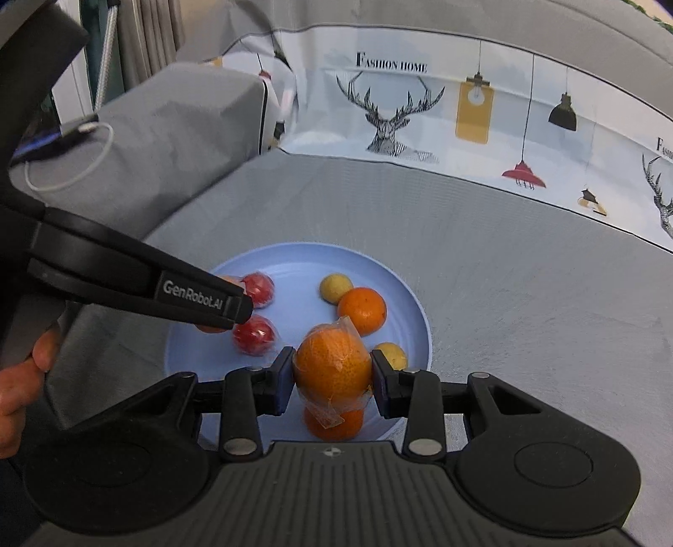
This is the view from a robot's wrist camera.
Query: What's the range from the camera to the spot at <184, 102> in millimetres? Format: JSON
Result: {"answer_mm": 305}
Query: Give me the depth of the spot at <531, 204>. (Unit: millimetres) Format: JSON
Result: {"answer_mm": 385}
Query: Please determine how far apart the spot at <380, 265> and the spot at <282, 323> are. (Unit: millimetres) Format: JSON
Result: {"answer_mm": 95}
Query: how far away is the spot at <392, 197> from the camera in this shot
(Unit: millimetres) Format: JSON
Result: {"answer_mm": 391}
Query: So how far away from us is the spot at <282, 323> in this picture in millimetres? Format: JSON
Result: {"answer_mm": 251}
